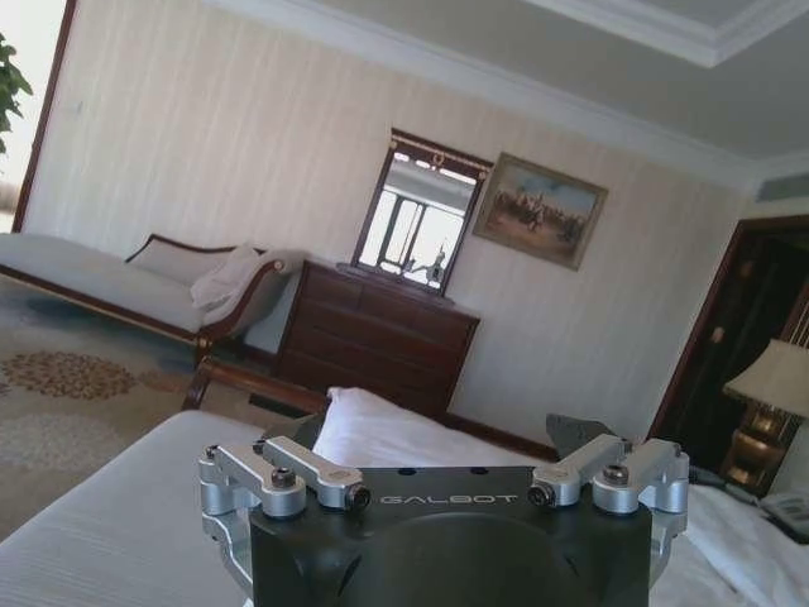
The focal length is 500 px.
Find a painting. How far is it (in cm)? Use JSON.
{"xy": [540, 211], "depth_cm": 353.5}
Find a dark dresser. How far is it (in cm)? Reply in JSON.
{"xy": [363, 331], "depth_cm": 318.1}
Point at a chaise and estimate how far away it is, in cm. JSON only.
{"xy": [144, 290], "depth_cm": 297.2}
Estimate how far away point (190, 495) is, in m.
1.17
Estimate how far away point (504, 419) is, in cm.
372.1
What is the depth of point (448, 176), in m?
3.48
